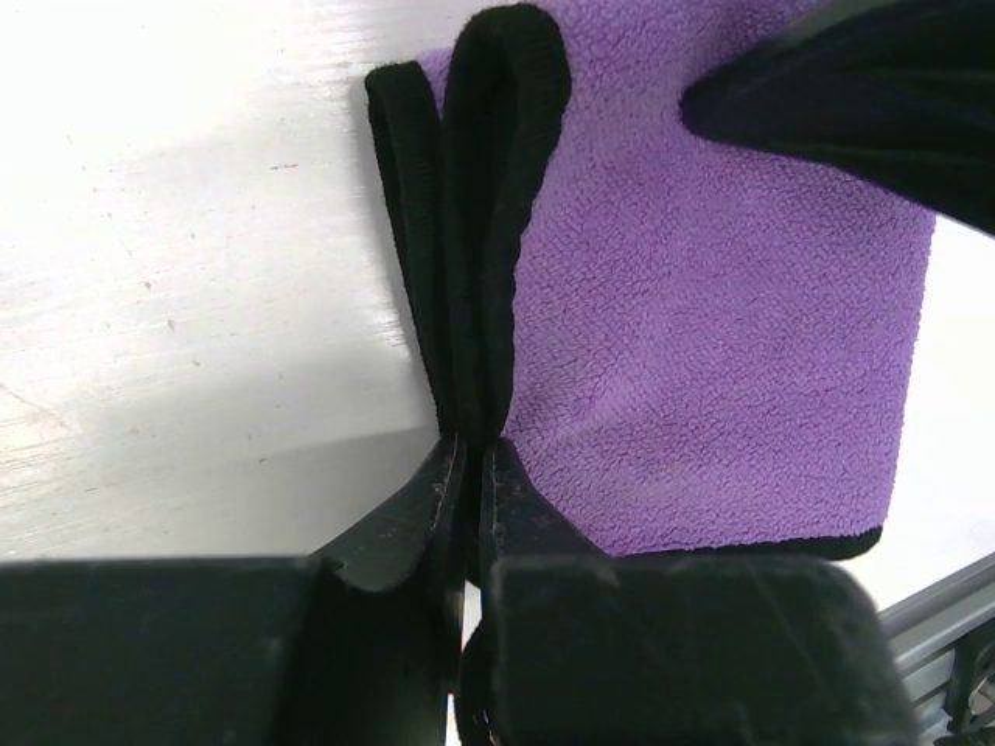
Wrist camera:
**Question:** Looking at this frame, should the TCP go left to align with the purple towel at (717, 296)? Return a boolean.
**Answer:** false

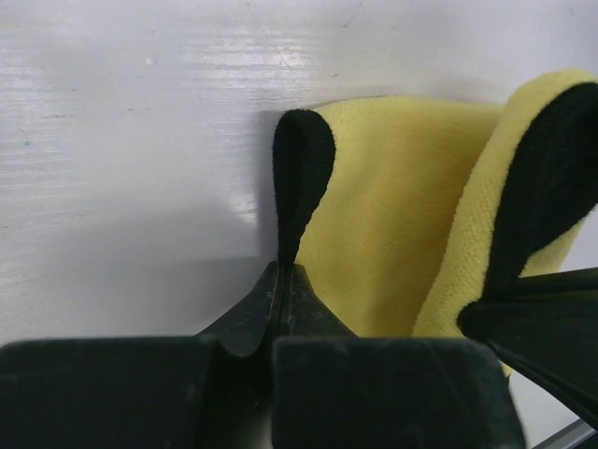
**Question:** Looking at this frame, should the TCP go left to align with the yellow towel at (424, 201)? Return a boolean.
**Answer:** false

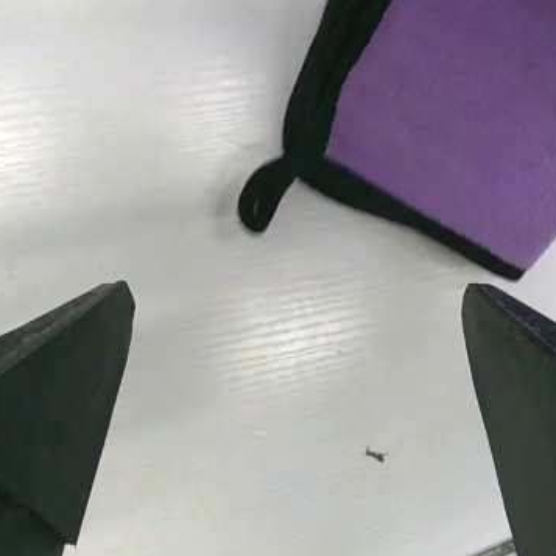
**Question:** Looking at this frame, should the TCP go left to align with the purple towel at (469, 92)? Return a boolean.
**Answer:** false

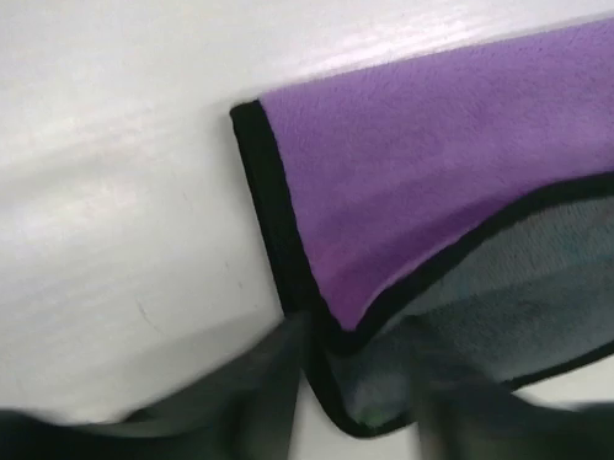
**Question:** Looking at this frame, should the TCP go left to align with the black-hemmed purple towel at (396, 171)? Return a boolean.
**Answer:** false

